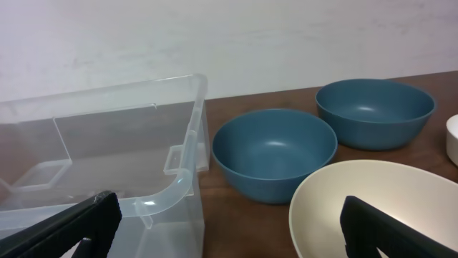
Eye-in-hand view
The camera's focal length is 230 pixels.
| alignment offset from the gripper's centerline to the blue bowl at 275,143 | Right by 0.081 m, then down by 0.117 m. |
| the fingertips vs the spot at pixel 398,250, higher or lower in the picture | Higher. |
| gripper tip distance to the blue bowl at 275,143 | 0.312 m. |
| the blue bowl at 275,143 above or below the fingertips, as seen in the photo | Above. |
